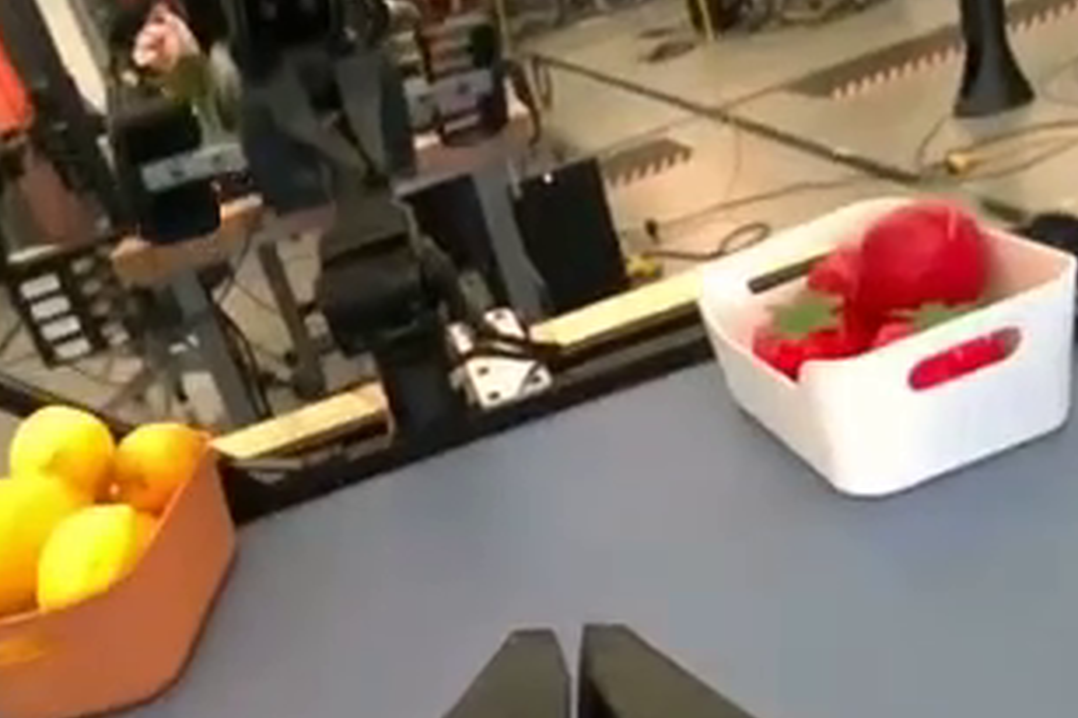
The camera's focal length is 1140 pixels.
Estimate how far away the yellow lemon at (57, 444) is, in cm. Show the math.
Real span ≈ 6.3 cm
Endpoints: (19, 430), (111, 465)
Apparent span = √((111 − 19)² + (465 − 430)²) = 98 px
Depth = focal length × real span ÷ apparent span = 1140 × 6.3 ÷ 98 = 73.3 cm
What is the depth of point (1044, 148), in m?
3.304
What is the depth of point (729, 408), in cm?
70.1
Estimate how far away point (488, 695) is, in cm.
8.6
